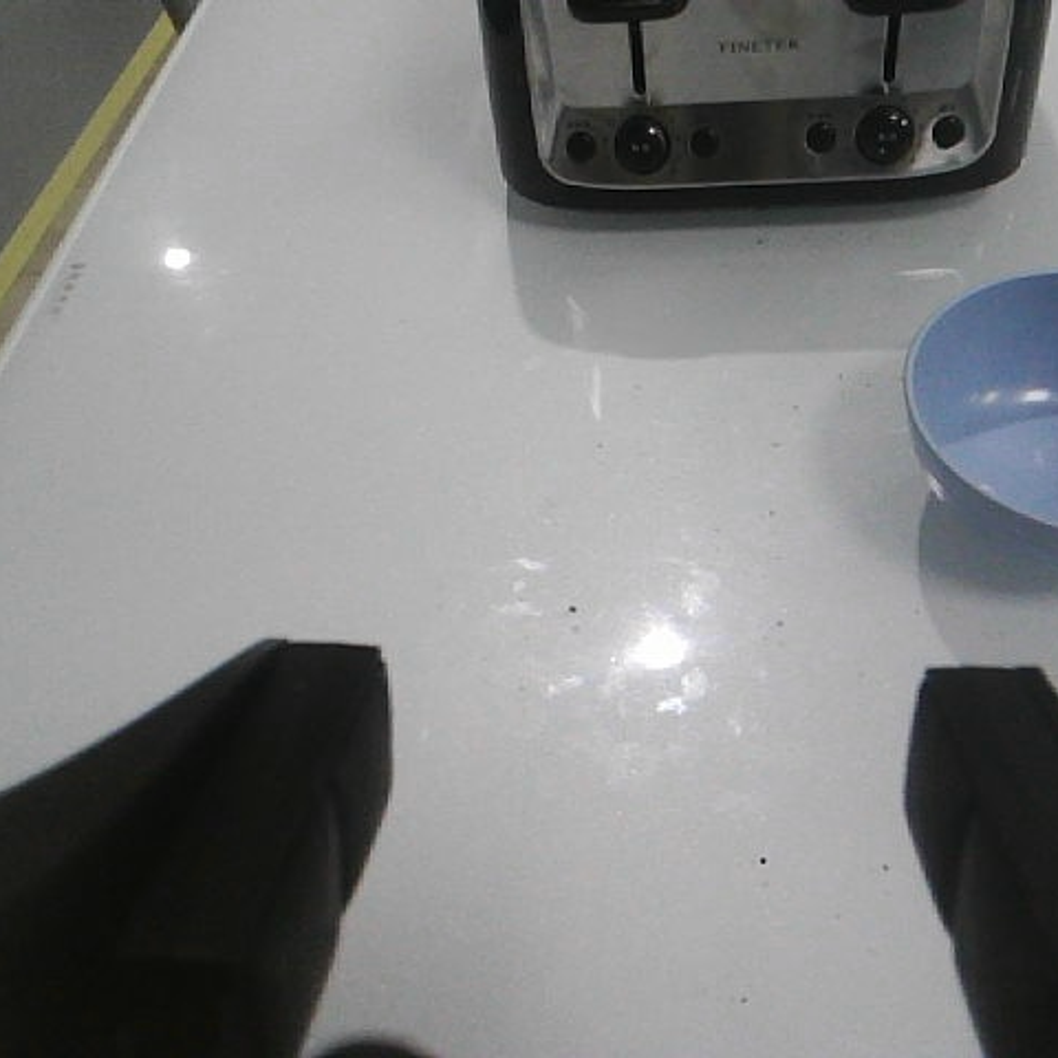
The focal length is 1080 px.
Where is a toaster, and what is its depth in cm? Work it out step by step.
Location: (646, 104)
Edges: (492, 103), (1032, 103)
Size in the image = 1032 − 492 = 540 px
Real size ≈ 25.4 cm
Distance from the camera = focal length × real size / size in the image = 1080 × 25.4 / 540 = 50.8 cm
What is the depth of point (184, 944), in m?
0.073
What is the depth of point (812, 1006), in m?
0.317
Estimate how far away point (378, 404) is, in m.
0.487
